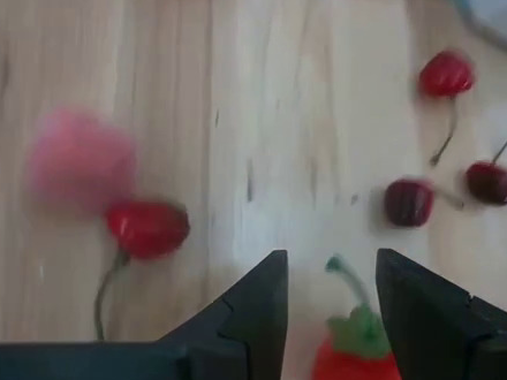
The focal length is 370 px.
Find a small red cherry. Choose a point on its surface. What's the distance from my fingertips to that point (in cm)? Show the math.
Where the fingertips would meet: pixel (334, 263), depth: about 10.9 cm
Small red cherry: pixel (149, 226), depth: about 11.4 cm
Ahead = object depth - fingertip depth = 11.4 - 10.9 = 0.5 cm
Right of the fingertips: about -5.6 cm
Down from the fingertips: about -1.0 cm
Distance = sqrt(ahead^2 + right^2 + down^2) = sqrt(0.5^2 + (-5.6)^2 + (-1.0)^2) = 5.7 cm
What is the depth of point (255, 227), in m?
0.143
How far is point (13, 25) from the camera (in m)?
0.127
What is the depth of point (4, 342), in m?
0.109
